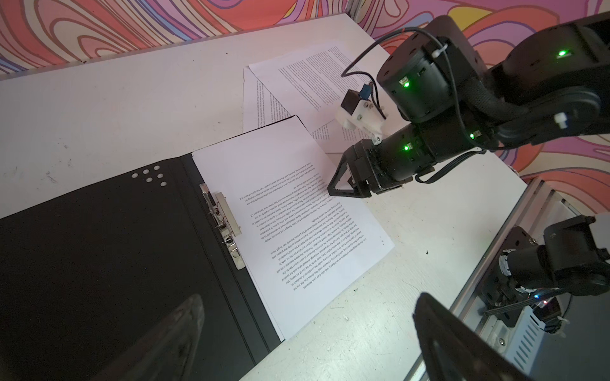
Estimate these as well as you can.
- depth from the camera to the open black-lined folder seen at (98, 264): 0.268 meters.
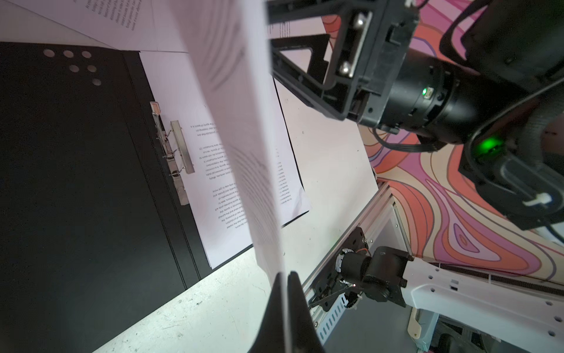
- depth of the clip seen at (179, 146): 0.284 meters.
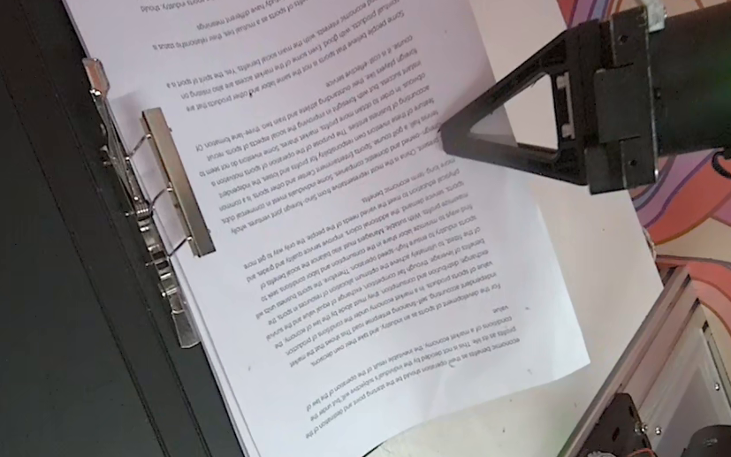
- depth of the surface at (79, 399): 0.259 meters.
